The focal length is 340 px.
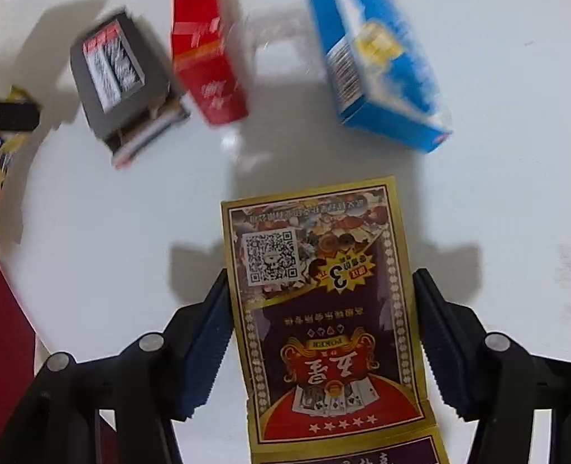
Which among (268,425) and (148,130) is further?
(148,130)

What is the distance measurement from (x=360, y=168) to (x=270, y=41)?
0.327 feet

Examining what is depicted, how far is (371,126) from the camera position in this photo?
129mm

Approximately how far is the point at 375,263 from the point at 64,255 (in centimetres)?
17.7

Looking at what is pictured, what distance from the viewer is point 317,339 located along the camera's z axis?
0.332 feet

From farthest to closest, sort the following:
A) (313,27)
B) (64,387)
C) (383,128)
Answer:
1. (313,27)
2. (383,128)
3. (64,387)

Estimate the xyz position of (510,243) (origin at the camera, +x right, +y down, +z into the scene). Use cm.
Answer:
(11.3, 0.9, 14.7)

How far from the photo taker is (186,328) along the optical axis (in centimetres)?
8.7

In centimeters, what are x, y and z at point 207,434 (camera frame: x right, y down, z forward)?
(-4.2, 10.3, 14.9)

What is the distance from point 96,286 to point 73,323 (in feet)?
0.10

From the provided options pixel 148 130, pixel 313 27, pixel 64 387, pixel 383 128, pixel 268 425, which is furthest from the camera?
pixel 313 27

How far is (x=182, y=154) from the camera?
0.18 metres

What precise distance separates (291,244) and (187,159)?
96mm

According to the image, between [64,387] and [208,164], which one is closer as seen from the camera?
[64,387]

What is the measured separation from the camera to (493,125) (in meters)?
0.16

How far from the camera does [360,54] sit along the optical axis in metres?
0.12

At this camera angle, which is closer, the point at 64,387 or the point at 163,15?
the point at 64,387

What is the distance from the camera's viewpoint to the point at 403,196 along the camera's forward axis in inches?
6.26

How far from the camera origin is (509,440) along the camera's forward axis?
0.144 ft

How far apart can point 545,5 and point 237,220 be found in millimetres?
292

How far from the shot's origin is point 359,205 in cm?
10.7

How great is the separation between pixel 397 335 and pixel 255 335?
0.04 metres

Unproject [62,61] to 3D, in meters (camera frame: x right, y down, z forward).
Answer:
(-0.185, -0.127, 0.208)
